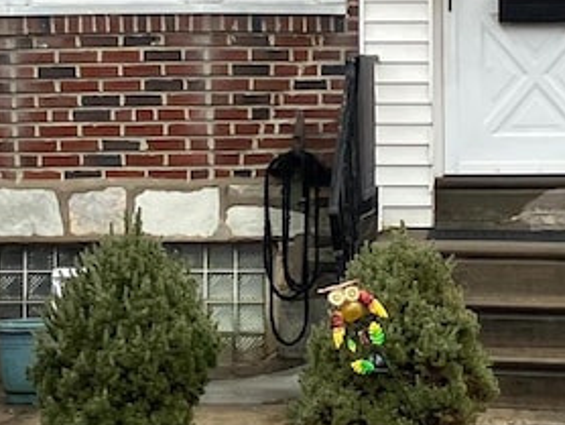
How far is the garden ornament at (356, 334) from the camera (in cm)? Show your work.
Edge pixels: (354, 280), (364, 376)
True span: about 36.9 cm
Span in pixels = sqrt((364 - 354)^2 + (376 - 280)^2) = 97 px
Focal length: about 2210 px
Distance = focal length * true span / span in pixels = 2210 * 36.9 / 97 = 840.7 cm
